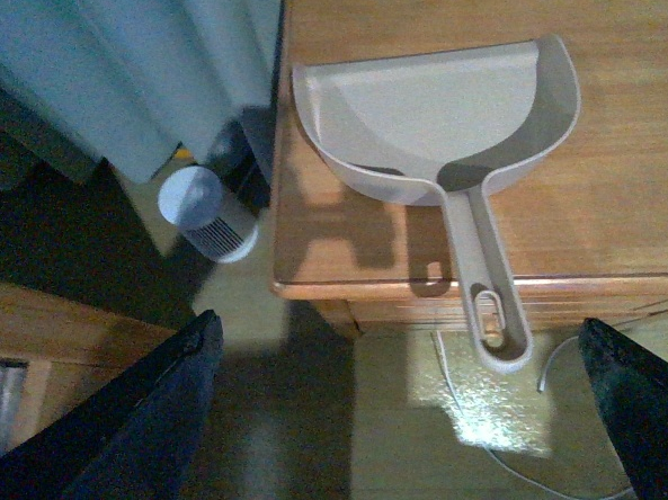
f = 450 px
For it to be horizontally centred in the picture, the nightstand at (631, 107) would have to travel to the left.
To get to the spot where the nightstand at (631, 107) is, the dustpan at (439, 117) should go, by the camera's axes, 16.4 cm to the right, 0.6 cm up and 1.2 cm back.
